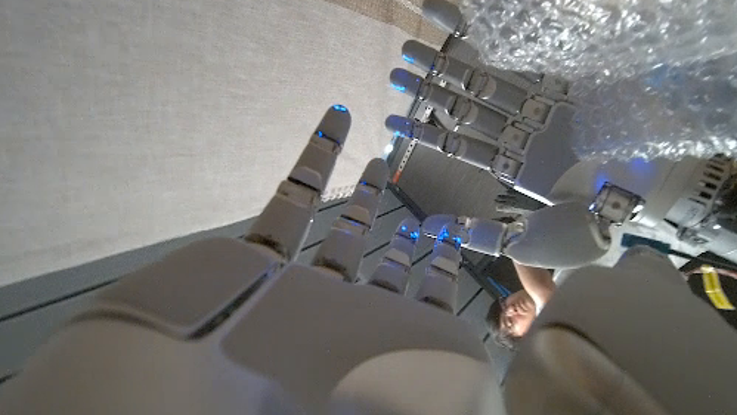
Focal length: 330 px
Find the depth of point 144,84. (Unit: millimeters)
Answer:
About 548 mm
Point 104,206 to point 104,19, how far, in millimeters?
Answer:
About 311 mm
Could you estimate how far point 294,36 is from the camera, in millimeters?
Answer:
About 648 mm
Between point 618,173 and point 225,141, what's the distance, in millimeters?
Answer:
About 691 mm
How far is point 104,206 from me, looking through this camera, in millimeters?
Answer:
About 645 mm
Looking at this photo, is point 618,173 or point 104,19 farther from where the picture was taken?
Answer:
Point 104,19
